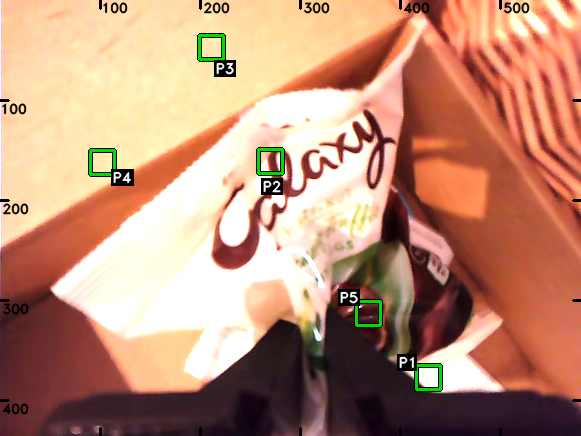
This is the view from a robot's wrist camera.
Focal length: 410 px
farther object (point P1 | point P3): point P1
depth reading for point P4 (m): 0.097
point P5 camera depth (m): 0.125
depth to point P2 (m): 0.102
